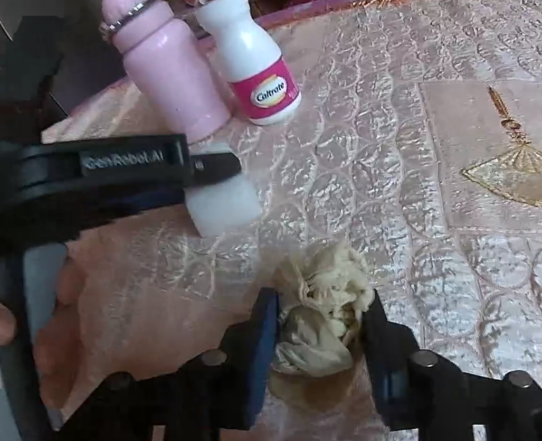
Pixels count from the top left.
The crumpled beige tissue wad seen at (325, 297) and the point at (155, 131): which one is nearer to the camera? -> I'd say the crumpled beige tissue wad seen at (325, 297).
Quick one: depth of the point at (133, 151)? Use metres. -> 0.111 m from the camera.
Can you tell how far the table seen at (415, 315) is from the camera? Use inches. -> That's 4.7 in.
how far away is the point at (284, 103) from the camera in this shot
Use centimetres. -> It's roughly 24.1 cm from the lens.
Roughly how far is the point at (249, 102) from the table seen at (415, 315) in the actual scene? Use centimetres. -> Approximately 19.2 cm.
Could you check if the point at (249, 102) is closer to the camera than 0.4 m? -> yes
